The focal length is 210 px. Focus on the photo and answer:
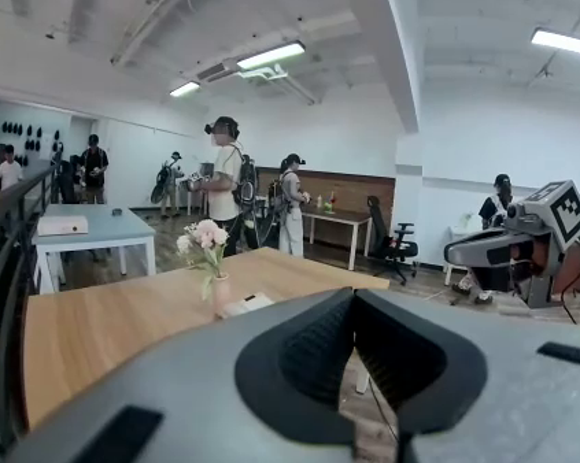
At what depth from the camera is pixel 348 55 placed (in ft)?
7.54

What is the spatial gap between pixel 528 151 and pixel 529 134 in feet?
0.88

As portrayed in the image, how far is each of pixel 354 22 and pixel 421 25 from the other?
0.86 metres

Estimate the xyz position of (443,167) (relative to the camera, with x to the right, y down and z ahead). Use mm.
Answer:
(2251, -895, 2402)

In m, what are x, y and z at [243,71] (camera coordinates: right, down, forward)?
(-0.880, -2.435, 2.741)

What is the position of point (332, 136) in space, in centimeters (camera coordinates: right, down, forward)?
(71.9, -172.5, 343.4)

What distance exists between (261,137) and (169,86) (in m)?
3.19

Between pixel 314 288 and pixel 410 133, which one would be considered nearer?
pixel 314 288

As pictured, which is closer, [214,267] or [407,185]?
[214,267]

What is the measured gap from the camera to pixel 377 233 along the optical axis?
8.768ft

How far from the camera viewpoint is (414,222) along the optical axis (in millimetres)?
2797

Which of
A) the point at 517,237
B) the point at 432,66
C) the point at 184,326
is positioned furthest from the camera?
the point at 432,66

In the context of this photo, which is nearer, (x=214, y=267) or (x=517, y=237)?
(x=517, y=237)

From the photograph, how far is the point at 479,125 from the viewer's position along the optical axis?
6.340 feet

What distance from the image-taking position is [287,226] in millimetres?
2880

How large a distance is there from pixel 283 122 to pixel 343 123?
138.2cm

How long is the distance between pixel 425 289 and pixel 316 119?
344.6 centimetres

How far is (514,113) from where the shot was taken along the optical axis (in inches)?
60.47

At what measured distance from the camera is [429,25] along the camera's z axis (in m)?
1.31

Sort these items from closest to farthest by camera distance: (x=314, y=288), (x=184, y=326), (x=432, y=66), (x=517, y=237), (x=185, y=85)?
(x=517, y=237)
(x=184, y=326)
(x=314, y=288)
(x=432, y=66)
(x=185, y=85)

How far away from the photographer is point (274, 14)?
6.252 ft

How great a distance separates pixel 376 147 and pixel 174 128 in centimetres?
538.7

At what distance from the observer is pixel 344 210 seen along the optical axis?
137.13 inches
